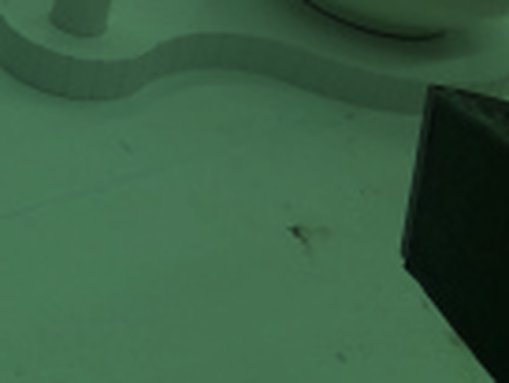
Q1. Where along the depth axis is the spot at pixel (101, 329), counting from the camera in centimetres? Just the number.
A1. 19.7

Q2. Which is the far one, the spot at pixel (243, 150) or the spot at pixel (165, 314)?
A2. spot at pixel (243, 150)

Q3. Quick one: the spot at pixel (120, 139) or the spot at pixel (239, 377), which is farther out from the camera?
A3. spot at pixel (120, 139)

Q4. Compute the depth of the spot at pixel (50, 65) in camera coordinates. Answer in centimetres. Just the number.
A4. 25.7

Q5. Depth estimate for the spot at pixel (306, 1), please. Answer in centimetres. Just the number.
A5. 34.4

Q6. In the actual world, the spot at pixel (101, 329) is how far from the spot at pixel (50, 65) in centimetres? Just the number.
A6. 10.1

